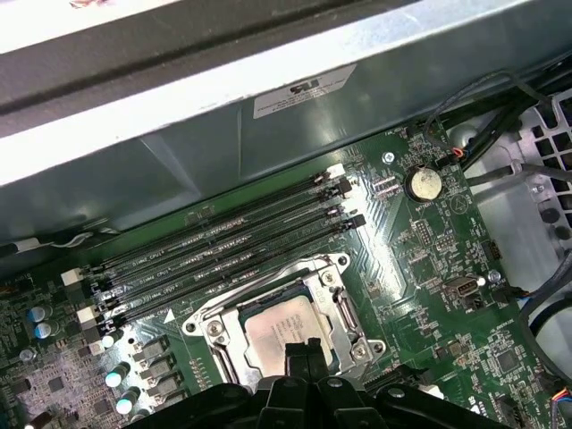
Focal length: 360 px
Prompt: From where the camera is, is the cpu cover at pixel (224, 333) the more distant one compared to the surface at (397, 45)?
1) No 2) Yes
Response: 2

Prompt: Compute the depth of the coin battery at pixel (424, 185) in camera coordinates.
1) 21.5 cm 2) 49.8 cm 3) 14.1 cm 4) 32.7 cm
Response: 1

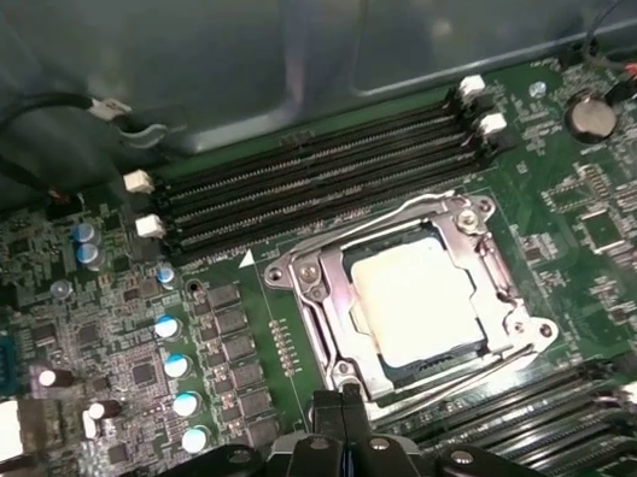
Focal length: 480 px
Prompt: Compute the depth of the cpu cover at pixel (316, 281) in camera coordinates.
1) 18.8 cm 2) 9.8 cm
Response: 1

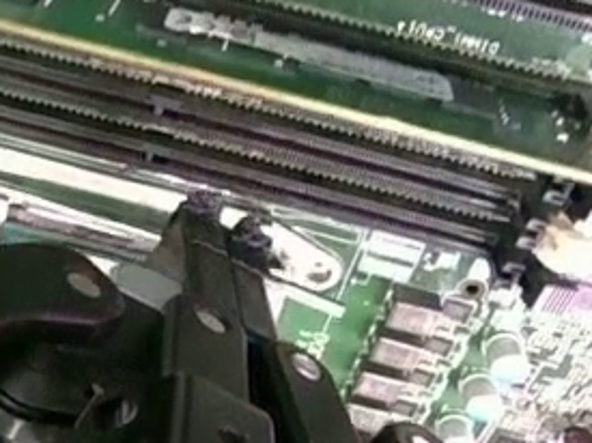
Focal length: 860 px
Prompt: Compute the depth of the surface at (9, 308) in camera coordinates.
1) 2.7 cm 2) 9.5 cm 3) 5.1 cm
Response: 2

